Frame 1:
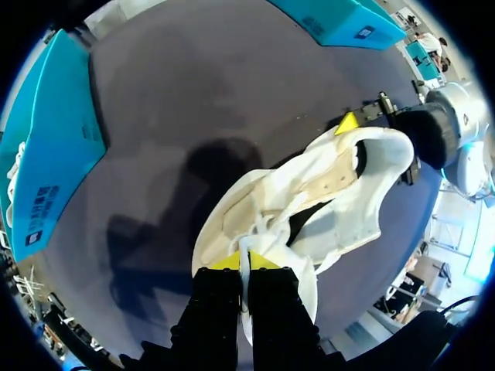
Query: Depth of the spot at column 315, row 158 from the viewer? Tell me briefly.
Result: 13.5 cm, roughly.
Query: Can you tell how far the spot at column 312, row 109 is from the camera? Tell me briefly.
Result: Around 20.3 cm.
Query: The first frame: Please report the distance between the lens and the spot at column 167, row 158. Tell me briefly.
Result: Approximately 18.1 cm.
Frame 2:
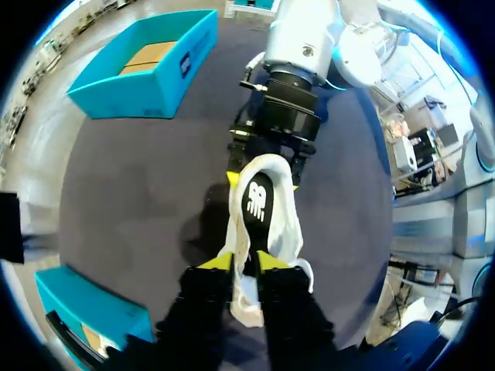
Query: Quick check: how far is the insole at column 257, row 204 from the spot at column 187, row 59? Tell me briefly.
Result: Looks like 34.2 cm.
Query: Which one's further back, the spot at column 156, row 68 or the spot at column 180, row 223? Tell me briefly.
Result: Farther: the spot at column 180, row 223
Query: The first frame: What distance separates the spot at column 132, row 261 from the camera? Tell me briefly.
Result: 18.1 cm.
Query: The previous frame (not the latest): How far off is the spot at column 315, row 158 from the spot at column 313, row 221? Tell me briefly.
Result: 8.3 cm
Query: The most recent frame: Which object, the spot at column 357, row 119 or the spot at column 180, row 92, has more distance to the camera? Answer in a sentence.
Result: It would be the spot at column 357, row 119.
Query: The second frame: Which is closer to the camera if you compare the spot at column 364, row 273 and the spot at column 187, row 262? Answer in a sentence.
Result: That's the spot at column 187, row 262.
